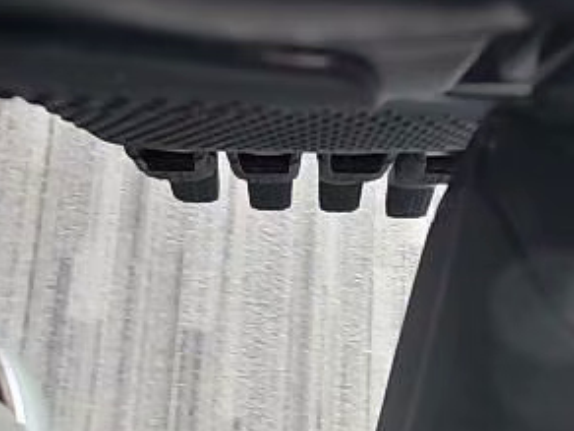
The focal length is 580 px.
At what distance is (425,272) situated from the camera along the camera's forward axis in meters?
0.065

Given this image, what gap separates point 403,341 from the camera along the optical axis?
0.072 metres

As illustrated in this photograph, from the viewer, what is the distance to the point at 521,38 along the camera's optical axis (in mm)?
52

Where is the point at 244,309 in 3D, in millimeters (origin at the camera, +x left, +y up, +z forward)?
(47, -105, 638)

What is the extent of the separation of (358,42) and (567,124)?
0.020m

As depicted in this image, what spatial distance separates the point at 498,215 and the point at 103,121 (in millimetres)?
68

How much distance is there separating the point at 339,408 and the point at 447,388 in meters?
0.639

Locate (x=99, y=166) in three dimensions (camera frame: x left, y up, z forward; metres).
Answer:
(0.191, 0.048, 0.612)

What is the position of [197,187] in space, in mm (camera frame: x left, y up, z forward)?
(24, 7, 157)

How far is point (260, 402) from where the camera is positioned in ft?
2.057

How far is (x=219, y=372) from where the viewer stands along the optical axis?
61.7cm

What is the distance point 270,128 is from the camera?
90 millimetres

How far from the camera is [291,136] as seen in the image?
0.315 feet

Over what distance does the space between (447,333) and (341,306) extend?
633 mm

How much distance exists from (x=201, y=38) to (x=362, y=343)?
654 mm

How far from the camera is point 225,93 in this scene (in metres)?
0.065

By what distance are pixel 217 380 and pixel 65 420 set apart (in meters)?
0.150

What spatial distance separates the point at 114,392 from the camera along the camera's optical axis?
579 millimetres
